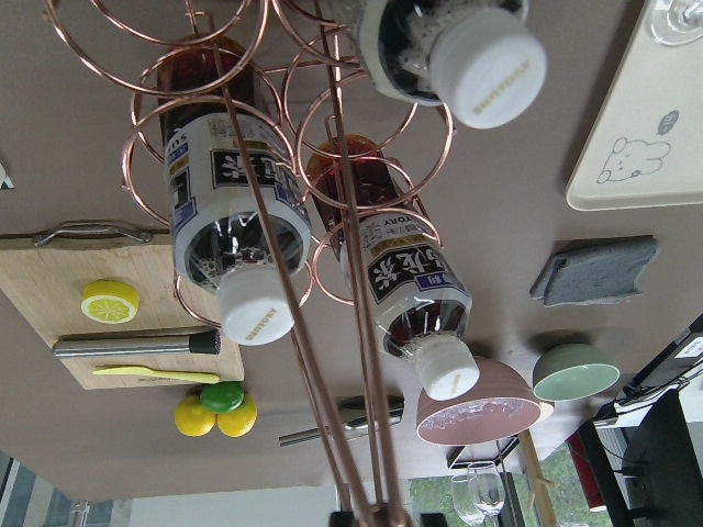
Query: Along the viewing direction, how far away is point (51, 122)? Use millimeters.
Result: Around 425 mm.
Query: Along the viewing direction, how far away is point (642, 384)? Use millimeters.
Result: Around 1058 mm.
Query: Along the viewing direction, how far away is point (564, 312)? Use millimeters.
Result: Around 743 mm.
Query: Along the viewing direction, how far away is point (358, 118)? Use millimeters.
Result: Around 449 mm.
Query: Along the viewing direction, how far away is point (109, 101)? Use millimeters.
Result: Around 414 mm.
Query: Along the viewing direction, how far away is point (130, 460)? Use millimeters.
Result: Around 1062 mm.
